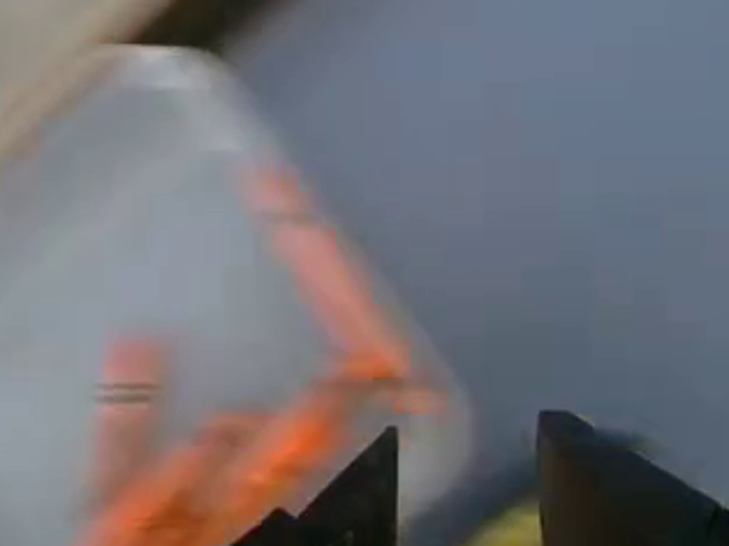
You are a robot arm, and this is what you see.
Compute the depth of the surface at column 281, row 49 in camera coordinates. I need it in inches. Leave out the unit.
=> 9.6
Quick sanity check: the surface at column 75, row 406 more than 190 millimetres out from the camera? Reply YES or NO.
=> YES
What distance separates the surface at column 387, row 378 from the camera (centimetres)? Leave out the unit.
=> 22.9
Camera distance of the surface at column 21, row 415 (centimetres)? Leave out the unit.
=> 25.1
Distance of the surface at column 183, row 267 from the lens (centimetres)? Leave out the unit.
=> 24.4
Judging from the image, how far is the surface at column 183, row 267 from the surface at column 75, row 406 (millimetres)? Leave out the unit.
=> 60
